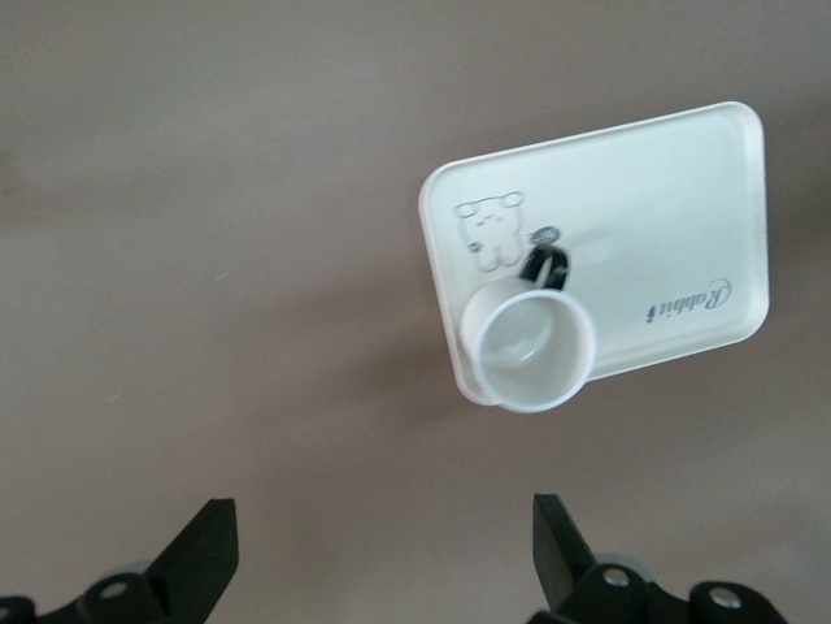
In the camera image, does the cup near <529, 338> fail to be on the gripper's left?
Answer:
yes
From the camera's perspective, should a hand pushing the black handle near <543, 252> sideways toward the gripper start on its left or right side?
Answer:
right
